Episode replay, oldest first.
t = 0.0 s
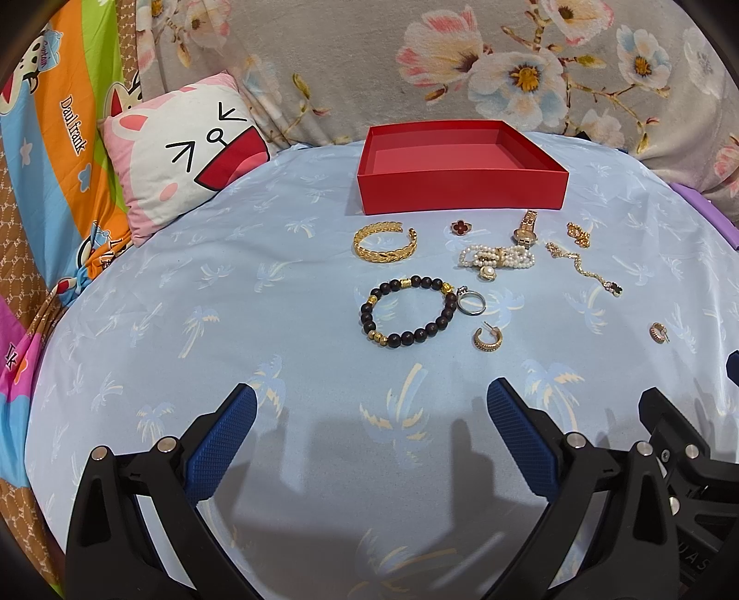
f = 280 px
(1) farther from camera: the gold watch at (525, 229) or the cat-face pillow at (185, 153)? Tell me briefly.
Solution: That's the cat-face pillow.
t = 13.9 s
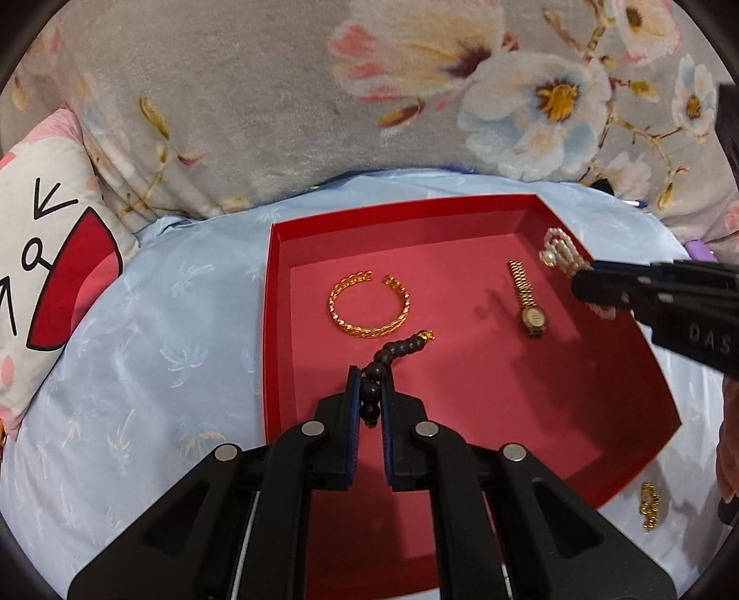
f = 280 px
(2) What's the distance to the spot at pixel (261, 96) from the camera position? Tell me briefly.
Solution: 0.226 m or so.
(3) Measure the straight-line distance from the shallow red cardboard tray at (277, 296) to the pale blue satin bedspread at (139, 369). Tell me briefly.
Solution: Around 0.153 m.
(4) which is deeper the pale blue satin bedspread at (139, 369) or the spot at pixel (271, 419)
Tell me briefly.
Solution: The pale blue satin bedspread at (139, 369) is deeper.
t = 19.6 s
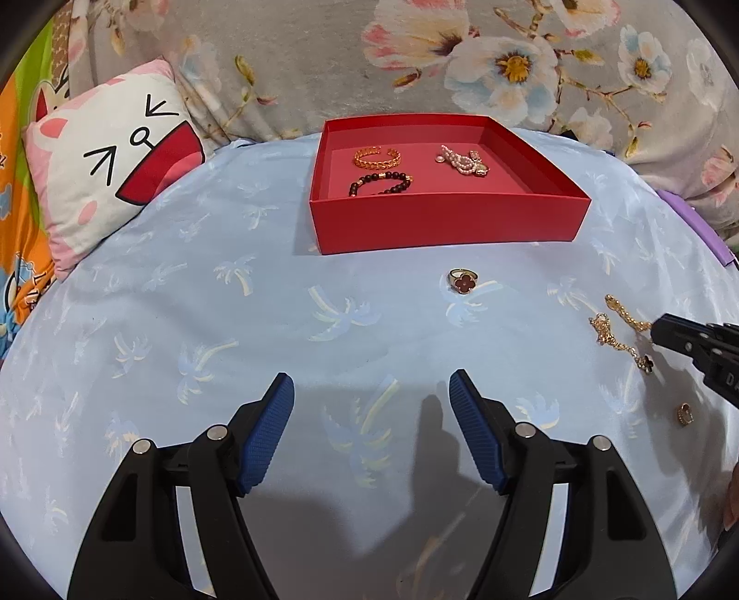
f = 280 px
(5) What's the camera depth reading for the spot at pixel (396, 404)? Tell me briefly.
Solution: 0.132 m from the camera.
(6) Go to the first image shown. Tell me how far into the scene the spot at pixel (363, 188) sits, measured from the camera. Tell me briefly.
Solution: Approximately 0.280 m.
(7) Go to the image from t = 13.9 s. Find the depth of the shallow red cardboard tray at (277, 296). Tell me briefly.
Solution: Approximately 0.184 m.
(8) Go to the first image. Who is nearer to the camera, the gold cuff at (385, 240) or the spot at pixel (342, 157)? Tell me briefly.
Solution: Looks like the gold cuff at (385, 240).
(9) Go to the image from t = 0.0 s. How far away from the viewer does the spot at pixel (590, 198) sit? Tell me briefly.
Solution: Somewhere near 0.281 m.
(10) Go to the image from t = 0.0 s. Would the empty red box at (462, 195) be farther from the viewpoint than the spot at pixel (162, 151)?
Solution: No.
